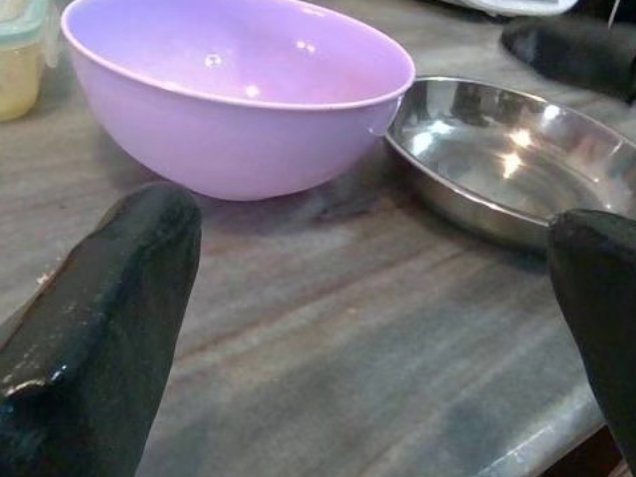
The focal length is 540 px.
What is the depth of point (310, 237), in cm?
22.1
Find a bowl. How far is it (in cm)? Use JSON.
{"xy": [286, 88], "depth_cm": 29.2}
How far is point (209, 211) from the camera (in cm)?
22.3
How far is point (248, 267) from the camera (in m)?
0.198
